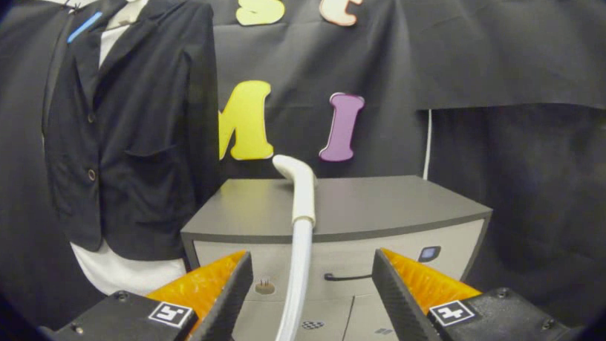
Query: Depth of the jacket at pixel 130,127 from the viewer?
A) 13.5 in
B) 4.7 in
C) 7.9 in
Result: A
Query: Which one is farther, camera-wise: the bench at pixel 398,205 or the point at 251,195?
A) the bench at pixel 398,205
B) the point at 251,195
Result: B
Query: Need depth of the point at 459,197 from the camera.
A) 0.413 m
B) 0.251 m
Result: A
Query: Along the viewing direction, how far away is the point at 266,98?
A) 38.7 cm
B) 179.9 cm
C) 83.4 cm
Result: C
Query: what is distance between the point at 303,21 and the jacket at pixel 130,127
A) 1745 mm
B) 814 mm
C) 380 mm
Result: B
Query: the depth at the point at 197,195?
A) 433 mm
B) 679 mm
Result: A
